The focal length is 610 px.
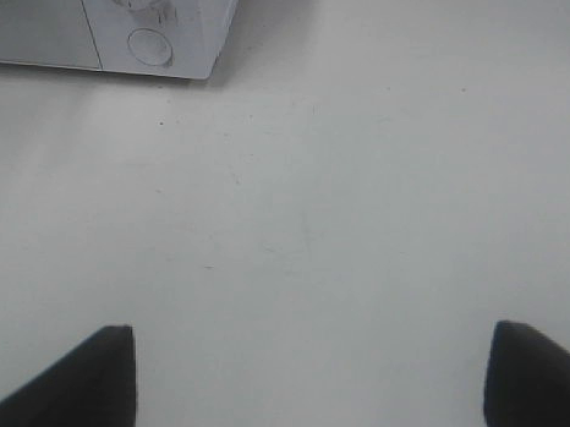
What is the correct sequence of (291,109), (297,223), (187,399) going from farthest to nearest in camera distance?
(291,109)
(297,223)
(187,399)

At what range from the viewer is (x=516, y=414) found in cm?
10.5

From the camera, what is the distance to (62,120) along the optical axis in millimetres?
519

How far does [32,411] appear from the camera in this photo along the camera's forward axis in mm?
86

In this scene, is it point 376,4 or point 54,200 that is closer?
point 54,200

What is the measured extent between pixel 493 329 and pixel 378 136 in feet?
0.622

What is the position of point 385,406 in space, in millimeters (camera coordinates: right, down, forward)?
(60, 114, 361)

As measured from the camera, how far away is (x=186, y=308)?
1.325ft

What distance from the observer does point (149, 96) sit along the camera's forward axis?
53.8 cm

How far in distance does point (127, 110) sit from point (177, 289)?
18.9 centimetres

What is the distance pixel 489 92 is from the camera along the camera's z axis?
0.542m

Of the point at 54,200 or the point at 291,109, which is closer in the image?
the point at 54,200

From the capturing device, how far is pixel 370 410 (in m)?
0.360

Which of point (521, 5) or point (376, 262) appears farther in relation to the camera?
point (521, 5)

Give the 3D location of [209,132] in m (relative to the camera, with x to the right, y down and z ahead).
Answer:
(-0.062, -0.067, 0.509)

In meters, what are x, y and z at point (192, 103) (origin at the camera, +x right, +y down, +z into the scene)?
(-0.080, -0.096, 0.533)

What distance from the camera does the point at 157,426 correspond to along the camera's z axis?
14.04 inches

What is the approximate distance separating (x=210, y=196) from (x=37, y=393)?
377 mm

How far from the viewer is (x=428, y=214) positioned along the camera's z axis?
453 mm

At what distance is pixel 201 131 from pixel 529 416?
1.430 feet

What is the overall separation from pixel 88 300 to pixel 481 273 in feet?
0.872

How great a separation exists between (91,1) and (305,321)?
0.296 m

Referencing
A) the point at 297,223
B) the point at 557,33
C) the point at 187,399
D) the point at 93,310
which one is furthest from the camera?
the point at 557,33
